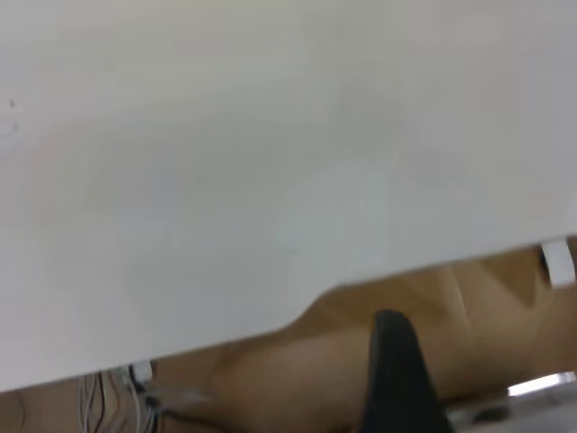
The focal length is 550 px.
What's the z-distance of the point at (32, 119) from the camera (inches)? Around 18.4 inches.
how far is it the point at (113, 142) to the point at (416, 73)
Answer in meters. They're about 0.271 meters apart.
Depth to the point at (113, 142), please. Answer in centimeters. It's roughly 46.7 centimeters from the lens.
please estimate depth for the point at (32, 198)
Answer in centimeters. Roughly 45.4 centimeters from the viewpoint.
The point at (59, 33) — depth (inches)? 19.2 inches from the camera.
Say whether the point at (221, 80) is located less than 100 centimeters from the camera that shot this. yes
